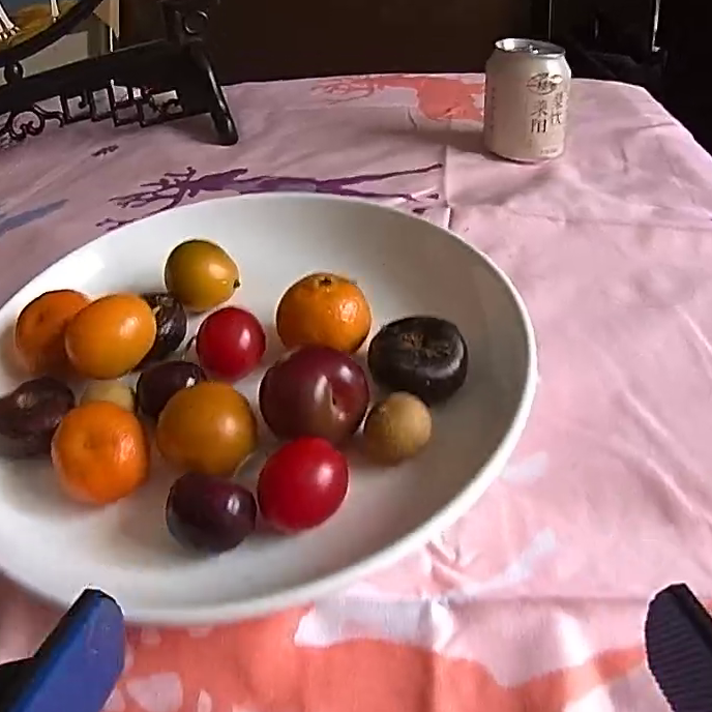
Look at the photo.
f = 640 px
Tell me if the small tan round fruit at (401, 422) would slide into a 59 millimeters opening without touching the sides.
yes
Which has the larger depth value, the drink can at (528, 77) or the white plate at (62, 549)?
the drink can
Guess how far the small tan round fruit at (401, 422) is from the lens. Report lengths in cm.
about 22.7 centimeters
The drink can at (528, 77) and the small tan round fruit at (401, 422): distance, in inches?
about 12.7 inches
